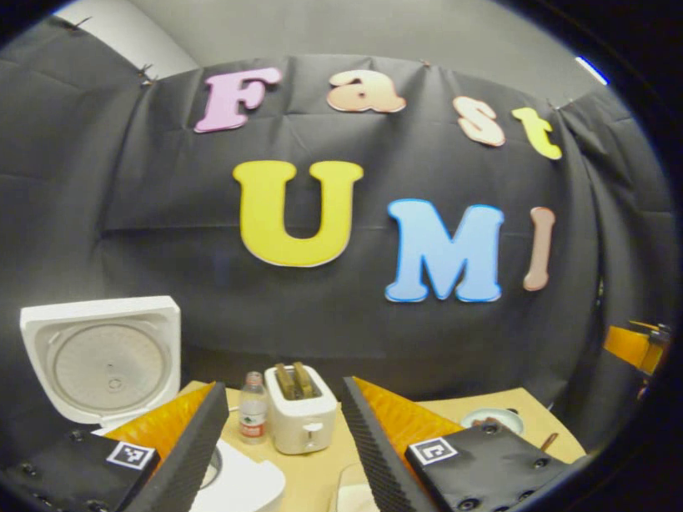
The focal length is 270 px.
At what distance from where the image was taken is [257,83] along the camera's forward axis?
2.397 feet

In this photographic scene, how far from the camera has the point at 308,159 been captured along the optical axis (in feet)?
2.421

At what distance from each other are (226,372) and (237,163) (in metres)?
0.764

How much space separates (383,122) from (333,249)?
489mm

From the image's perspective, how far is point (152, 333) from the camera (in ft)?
1.045

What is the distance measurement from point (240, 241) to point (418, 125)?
704 millimetres

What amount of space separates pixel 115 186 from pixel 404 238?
102.5 centimetres

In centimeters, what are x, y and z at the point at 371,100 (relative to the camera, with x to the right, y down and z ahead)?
(13.3, -58.8, 75.1)

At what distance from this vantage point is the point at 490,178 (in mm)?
763

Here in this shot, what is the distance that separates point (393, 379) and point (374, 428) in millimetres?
773

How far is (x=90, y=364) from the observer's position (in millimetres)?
221

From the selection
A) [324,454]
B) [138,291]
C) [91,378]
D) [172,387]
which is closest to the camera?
[91,378]

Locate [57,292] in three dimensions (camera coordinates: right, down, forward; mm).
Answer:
(-828, 112, 439)

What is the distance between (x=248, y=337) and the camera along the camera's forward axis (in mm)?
727

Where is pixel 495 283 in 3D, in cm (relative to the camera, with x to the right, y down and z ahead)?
(51.3, 9.2, 76.2)

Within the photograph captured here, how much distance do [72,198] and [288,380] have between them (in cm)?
90.8

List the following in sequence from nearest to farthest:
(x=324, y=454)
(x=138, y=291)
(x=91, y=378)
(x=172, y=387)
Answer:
(x=91, y=378), (x=172, y=387), (x=324, y=454), (x=138, y=291)

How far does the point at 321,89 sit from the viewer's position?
29.18 inches

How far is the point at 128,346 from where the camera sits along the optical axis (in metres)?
0.284

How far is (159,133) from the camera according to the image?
70.4cm

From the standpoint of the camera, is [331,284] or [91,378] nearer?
[91,378]

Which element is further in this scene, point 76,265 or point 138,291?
point 138,291

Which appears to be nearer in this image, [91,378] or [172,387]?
[91,378]
